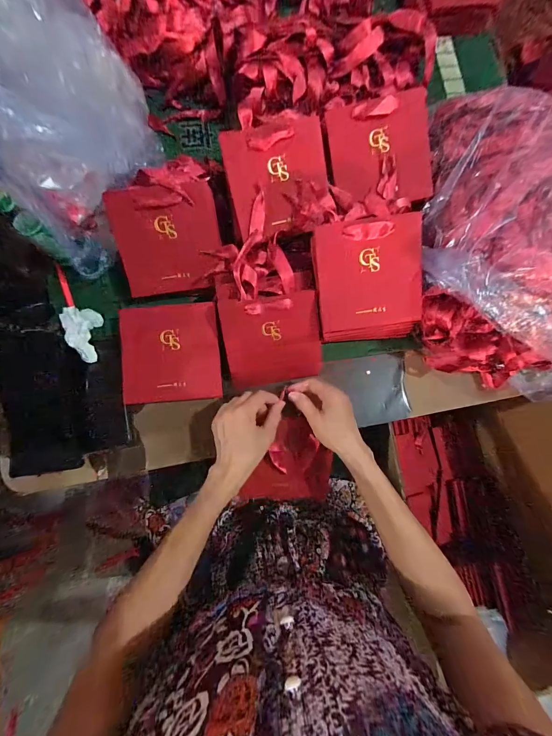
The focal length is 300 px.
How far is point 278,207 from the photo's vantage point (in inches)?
17.00

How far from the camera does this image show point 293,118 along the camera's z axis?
40.0 centimetres

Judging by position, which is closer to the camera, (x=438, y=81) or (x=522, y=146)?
(x=522, y=146)

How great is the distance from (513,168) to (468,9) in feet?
1.585

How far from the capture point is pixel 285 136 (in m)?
0.403

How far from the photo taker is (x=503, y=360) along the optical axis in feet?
1.478

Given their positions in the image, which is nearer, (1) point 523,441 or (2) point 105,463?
(2) point 105,463

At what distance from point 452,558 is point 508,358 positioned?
53.2 cm

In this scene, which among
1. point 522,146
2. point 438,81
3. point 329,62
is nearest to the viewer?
point 522,146

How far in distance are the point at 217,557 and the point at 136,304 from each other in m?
0.394

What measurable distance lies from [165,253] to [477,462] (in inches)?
34.88

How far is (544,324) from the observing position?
1.156ft

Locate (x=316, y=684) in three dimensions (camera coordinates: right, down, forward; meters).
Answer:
(0.031, 0.239, 0.225)

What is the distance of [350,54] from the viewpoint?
0.450 metres

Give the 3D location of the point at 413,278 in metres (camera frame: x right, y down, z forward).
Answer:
(0.184, -0.120, 0.401)

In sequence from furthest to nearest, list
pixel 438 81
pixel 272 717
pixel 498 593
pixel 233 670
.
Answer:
pixel 498 593 → pixel 438 81 → pixel 233 670 → pixel 272 717

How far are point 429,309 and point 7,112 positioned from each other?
0.583 meters

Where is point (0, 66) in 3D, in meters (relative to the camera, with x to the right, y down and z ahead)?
(-0.318, -0.349, 0.345)

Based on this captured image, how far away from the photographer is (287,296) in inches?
16.22

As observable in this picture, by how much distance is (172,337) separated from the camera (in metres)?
0.438

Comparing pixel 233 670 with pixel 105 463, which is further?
pixel 105 463

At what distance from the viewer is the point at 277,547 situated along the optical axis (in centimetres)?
43.0

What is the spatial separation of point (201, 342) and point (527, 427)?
0.727m
